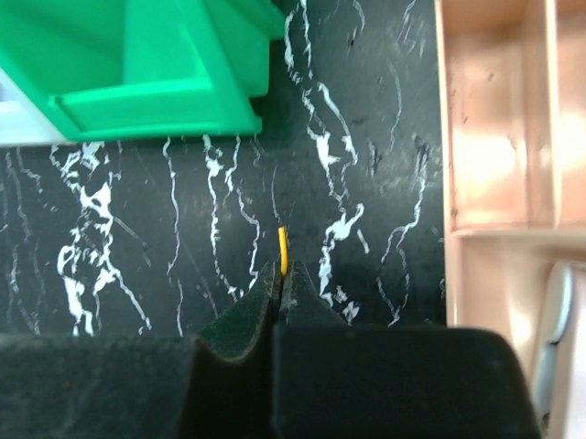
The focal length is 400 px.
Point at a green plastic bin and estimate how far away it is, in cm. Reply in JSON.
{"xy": [131, 68], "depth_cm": 23.9}
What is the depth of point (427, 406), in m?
0.03
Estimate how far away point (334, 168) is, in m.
0.19
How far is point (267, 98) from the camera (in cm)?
20.7
